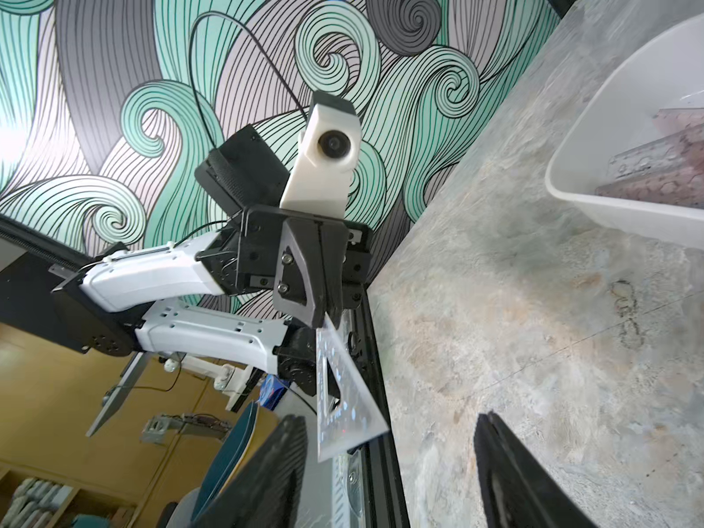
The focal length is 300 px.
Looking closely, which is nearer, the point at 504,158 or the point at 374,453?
the point at 374,453

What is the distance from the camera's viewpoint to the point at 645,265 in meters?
0.20

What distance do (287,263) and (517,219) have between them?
0.949 feet

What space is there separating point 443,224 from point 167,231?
0.61 metres

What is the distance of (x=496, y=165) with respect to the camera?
456mm

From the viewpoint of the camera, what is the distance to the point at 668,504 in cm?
14.3

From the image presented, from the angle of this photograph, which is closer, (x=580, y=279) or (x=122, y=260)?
(x=580, y=279)

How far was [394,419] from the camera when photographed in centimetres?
39.4

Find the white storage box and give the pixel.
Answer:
(572, 192)

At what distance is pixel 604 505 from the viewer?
166 mm

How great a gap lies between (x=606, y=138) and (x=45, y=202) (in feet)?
3.19

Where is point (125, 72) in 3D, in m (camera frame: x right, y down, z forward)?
(-0.413, -0.328, 0.590)

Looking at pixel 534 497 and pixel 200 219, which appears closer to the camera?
pixel 534 497

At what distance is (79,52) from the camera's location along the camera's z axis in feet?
1.89

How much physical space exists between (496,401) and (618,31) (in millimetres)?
466

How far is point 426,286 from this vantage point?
1.559 ft

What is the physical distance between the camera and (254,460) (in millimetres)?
78

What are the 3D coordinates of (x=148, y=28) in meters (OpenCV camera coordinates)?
(-0.357, -0.391, 0.564)
